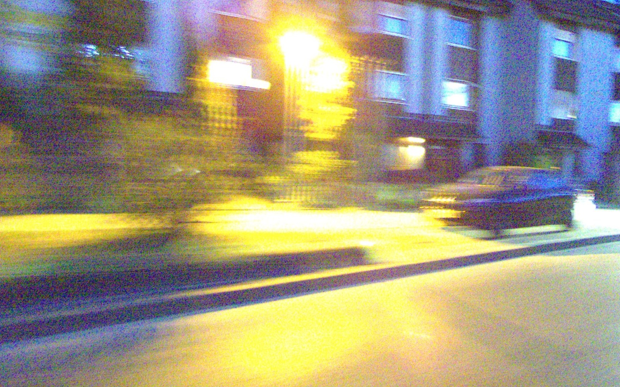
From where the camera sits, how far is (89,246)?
17.1 feet

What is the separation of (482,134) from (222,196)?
16.6m

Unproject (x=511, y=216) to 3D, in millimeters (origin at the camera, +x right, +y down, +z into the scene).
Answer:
(4231, 475, 8520)

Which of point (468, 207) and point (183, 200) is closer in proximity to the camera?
point (183, 200)

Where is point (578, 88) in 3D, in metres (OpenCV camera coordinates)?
(13.00, -4.89, 19.13)

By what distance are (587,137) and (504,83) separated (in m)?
5.14

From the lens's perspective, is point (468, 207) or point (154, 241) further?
point (468, 207)

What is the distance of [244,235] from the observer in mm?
6076

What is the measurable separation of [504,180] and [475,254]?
4014mm

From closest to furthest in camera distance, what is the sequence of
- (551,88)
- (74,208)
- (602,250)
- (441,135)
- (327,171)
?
(602,250) < (74,208) < (327,171) < (441,135) < (551,88)

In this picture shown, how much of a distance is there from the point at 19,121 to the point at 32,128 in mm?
237

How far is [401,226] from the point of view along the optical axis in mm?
9337

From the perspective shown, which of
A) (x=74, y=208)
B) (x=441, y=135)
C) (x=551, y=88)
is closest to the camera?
(x=74, y=208)

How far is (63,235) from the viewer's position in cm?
596

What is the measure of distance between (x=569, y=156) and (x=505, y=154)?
3.43m

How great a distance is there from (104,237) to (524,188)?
25.3 feet

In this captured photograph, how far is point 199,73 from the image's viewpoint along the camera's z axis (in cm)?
989

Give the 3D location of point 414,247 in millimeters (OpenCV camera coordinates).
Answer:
(1799, 891, 7177)

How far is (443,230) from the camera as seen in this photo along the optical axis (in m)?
8.88

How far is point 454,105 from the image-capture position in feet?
59.0

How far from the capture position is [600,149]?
20.1 meters

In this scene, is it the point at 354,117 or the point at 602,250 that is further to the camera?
the point at 354,117

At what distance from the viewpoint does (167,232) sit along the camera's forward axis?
5.67 metres
